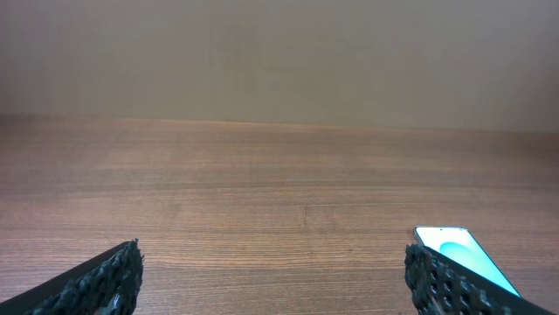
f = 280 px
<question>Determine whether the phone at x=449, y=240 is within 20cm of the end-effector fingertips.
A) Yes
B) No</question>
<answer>B</answer>
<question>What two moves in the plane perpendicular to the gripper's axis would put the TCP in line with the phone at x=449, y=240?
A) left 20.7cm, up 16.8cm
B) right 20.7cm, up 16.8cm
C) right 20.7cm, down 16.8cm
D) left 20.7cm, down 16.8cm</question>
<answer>C</answer>
